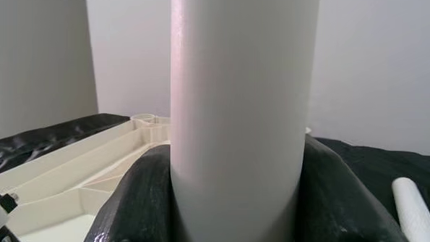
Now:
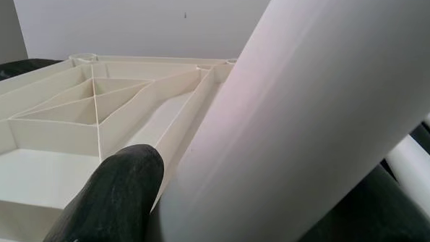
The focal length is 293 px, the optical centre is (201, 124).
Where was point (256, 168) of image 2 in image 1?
out of view
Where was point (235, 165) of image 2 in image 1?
out of view
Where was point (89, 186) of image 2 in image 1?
on the gripper
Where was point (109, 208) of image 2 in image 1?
on the gripper
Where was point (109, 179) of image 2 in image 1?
on the gripper
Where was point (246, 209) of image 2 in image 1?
out of view
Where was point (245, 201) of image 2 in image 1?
out of view
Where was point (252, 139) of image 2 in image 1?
out of view
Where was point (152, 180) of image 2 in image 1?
on the gripper
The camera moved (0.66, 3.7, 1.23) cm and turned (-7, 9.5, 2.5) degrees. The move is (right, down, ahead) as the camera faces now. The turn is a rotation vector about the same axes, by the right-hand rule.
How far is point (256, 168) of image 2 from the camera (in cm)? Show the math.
Same point in image 1: out of view, so can't triangulate
Depth ≈ 5.8 cm
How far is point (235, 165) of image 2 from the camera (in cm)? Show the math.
Same point in image 1: out of view, so can't triangulate
Depth ≈ 6.0 cm
